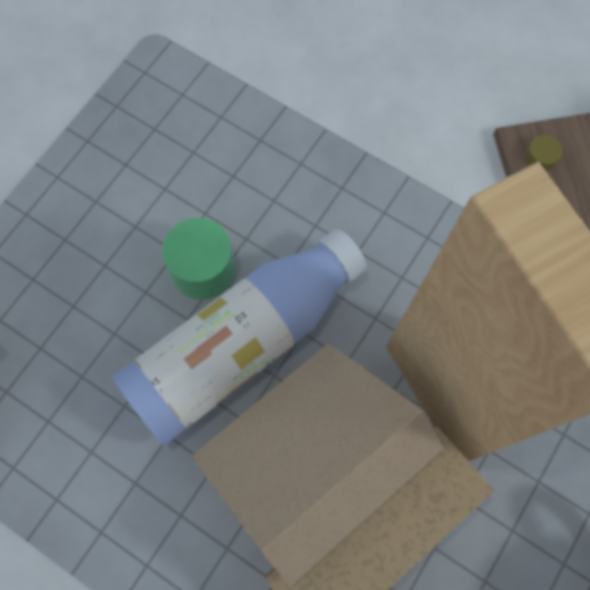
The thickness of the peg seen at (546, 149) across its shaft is 20 millimetres.
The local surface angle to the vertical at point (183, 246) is 90°.
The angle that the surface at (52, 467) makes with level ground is 0°.
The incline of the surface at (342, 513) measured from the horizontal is 47°.
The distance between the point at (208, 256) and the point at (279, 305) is 54 millimetres.
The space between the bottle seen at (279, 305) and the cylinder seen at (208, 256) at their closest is 9 millimetres.
